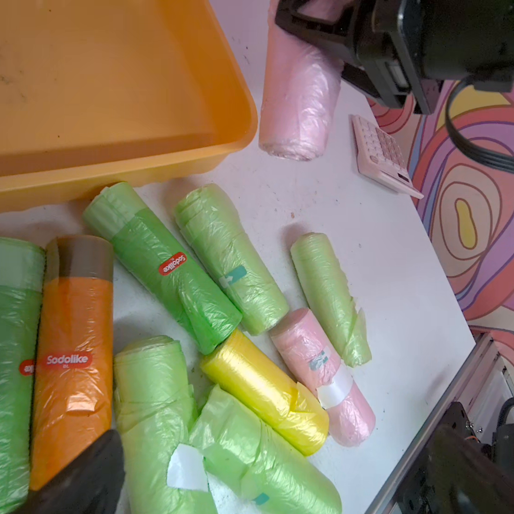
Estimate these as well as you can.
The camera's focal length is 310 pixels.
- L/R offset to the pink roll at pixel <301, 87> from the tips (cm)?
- Right: 1.8 centimeters
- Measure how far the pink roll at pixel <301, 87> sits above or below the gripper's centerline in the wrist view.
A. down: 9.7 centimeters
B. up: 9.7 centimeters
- B. up: 9.7 centimeters
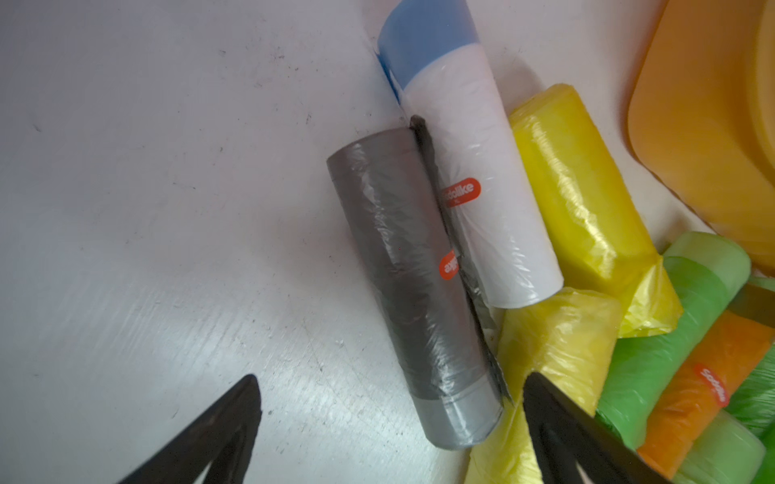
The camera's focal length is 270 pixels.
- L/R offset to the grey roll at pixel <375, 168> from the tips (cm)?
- Left: 0.6 centimeters
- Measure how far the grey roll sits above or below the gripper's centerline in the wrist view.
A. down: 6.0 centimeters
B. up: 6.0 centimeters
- B. up: 6.0 centimeters
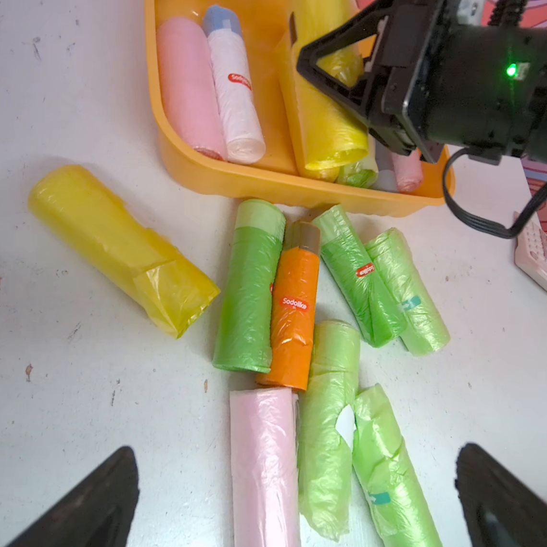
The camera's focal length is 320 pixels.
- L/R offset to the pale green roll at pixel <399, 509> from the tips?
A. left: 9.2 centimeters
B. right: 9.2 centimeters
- B. right: 9.2 centimeters
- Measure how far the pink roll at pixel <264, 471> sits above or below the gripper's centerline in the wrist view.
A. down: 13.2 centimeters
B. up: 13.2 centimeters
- A. down: 13.2 centimeters
